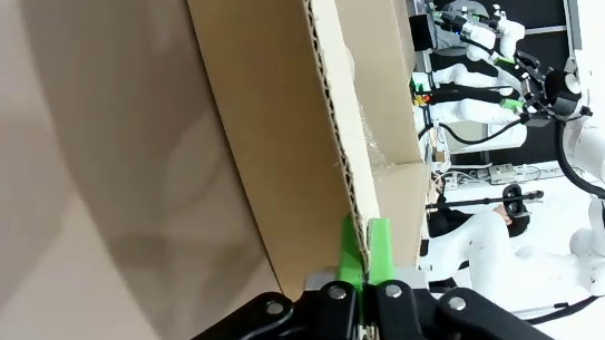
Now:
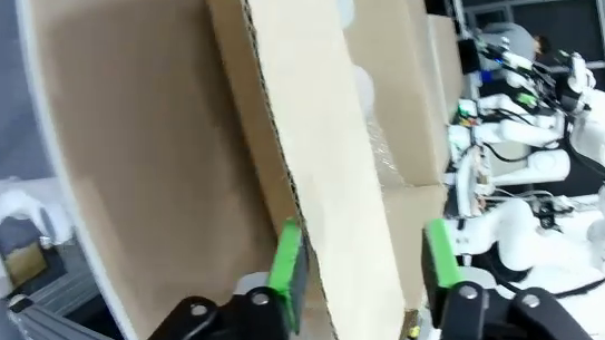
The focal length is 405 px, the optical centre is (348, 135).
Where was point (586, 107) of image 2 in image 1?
[585, 111]
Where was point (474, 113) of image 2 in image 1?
[427, 87]
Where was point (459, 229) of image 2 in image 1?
[422, 254]
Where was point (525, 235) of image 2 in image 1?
[500, 259]
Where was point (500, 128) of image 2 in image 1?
[459, 107]
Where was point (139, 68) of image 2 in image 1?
out of view
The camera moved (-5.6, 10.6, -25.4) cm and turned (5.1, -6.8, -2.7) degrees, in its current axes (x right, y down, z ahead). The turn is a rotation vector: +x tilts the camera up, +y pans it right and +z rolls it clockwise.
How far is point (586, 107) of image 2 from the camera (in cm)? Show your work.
Match in image 1: (585, 111)
Lens distortion: too large to triangulate
Estimated depth ≈ 91.6 cm
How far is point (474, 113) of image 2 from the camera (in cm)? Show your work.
Match in image 1: (427, 87)
Lens distortion: small
With the camera's turn undone = (427, 87) rotated by (-5.1, 6.8, 2.7) degrees = (479, 127)
Parallax in y = 127 − 113 = 14 px
Pixels from centre = 127 − 135 = -8 px
Depth = (focal length × move down − pixels from centre × move ahead) / parallax = (405 × 10.6 − (-8) × (-25.4)) / 14 = (4293 − 203.2) / 14 = 4089.8 / 14 = 292.1 cm
